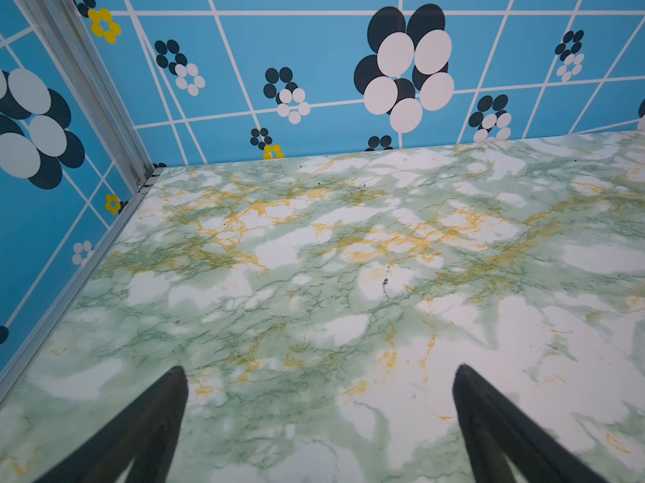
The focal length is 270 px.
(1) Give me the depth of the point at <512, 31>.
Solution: It's roughly 0.38 metres from the lens.
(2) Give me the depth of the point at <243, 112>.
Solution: It's roughly 0.43 metres from the lens.
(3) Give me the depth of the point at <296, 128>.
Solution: It's roughly 0.46 metres from the lens.
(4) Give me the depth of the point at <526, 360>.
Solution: It's roughly 0.22 metres from the lens.
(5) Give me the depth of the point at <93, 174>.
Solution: It's roughly 0.40 metres from the lens.
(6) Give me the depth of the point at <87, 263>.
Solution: It's roughly 0.35 metres from the lens.
